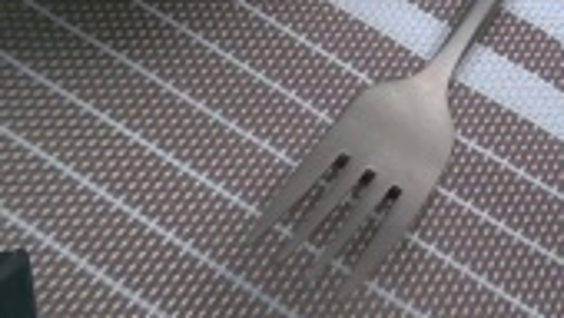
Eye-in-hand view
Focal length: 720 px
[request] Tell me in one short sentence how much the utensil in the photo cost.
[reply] The photo can't show how much the utensil cost.
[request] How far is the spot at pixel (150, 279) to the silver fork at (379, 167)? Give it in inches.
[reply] 1.9 inches.
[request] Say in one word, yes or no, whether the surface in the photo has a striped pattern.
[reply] Yes
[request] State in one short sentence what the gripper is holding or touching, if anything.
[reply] The gripper doesn't appear to be holding or touching anything.
